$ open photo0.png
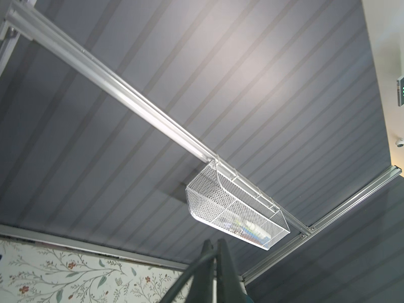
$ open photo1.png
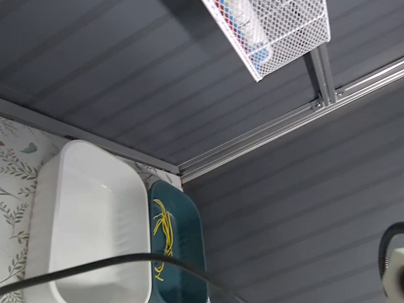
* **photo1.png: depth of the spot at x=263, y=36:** 37.1 centimetres.
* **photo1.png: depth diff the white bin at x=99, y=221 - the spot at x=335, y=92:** -13.6 centimetres.
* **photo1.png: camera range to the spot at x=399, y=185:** 60.6 centimetres.
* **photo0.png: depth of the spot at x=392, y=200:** 68.9 centimetres.
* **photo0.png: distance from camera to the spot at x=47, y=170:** 42.7 centimetres.
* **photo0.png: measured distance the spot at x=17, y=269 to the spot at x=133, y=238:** 26.9 centimetres.
